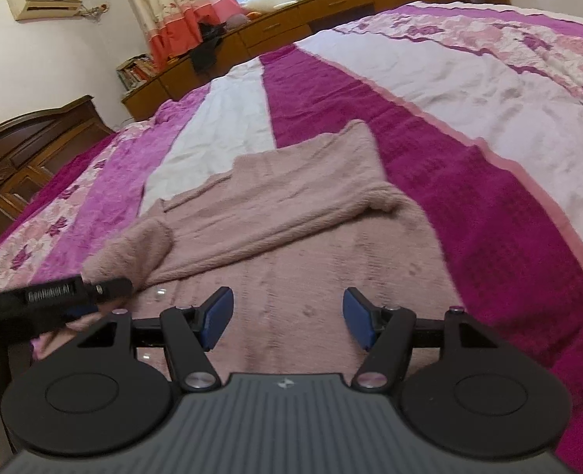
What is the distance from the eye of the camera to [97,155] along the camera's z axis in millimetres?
1169

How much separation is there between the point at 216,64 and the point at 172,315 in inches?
97.04

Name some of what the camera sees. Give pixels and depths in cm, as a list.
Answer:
- pink sweater (308, 255): 20.7 cm
- bed (463, 200): 17.3 cm

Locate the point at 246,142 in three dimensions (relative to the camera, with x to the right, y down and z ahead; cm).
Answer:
(-7.7, -16.3, 48.0)

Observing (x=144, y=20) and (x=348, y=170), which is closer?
(x=348, y=170)

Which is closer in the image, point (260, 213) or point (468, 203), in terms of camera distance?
point (468, 203)

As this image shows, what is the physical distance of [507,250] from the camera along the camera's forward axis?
13.5 cm

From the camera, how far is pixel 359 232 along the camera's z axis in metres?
0.197

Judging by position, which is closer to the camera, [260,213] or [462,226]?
[462,226]

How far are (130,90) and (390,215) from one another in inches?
108.96

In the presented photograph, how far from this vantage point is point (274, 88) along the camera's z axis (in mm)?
650

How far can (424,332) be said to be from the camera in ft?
0.272

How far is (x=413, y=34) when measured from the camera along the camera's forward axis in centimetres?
55.8

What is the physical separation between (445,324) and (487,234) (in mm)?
103

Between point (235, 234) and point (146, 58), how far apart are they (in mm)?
2762

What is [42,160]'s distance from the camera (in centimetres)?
105.5

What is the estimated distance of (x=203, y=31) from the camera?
1.893 metres

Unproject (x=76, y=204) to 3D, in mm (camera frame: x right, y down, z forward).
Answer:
(-721, -101, 775)
